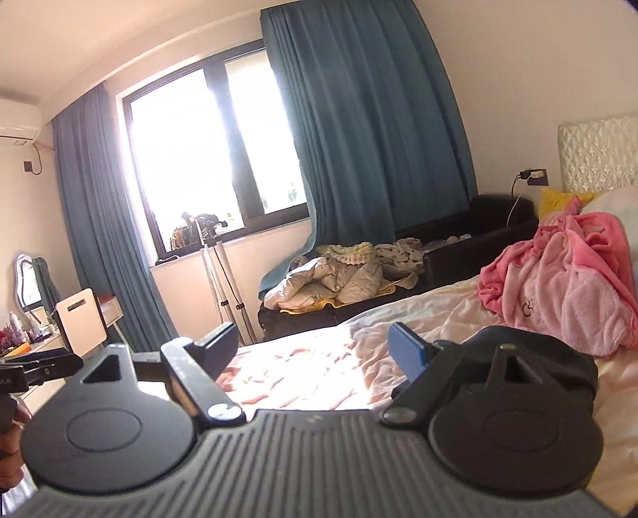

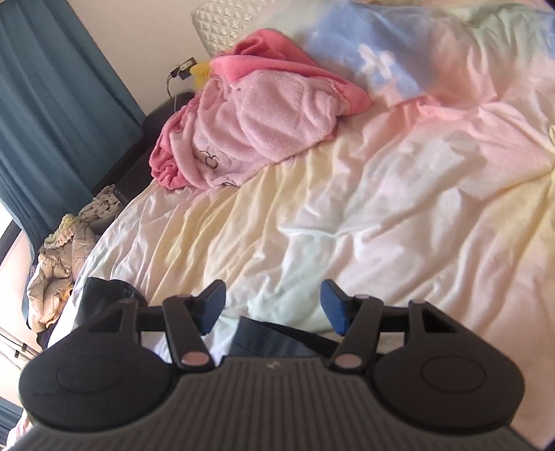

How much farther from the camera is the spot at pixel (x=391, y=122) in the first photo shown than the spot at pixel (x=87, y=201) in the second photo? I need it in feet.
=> 1.3 ft
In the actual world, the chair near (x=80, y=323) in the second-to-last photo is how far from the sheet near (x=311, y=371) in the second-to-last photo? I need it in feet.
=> 4.7 ft
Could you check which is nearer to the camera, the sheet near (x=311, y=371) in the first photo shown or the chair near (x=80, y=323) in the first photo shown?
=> The sheet
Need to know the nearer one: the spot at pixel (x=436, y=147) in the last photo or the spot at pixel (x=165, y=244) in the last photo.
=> The spot at pixel (x=436, y=147) in the last photo
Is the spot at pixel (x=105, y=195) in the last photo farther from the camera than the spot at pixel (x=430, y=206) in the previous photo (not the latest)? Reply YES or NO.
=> NO
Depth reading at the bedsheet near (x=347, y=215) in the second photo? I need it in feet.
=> 0.9 ft
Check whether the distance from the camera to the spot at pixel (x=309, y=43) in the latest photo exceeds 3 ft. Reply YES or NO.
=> NO
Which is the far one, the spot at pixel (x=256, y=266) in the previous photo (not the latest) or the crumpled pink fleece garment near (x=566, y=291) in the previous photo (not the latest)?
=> The spot at pixel (x=256, y=266) in the previous photo (not the latest)
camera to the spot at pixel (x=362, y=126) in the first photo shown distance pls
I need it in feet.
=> 5.6 ft
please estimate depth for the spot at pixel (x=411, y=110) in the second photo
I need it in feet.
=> 1.1 ft
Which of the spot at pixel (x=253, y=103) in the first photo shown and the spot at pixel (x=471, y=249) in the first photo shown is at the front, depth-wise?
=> The spot at pixel (x=471, y=249) in the first photo shown
